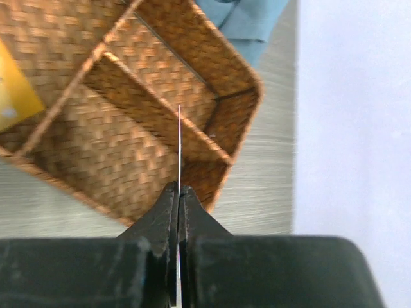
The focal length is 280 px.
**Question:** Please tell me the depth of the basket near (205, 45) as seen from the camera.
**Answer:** Roughly 0.281 metres from the viewpoint.

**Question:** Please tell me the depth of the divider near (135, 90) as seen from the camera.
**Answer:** Roughly 0.225 metres from the viewpoint.

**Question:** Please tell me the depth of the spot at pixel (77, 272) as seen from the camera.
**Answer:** Roughly 0.030 metres from the viewpoint.

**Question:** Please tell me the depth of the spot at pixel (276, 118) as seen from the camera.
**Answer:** Roughly 0.432 metres from the viewpoint.

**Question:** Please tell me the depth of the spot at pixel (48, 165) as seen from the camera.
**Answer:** Roughly 0.234 metres from the viewpoint.

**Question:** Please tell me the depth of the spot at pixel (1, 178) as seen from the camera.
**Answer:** Roughly 0.213 metres from the viewpoint.

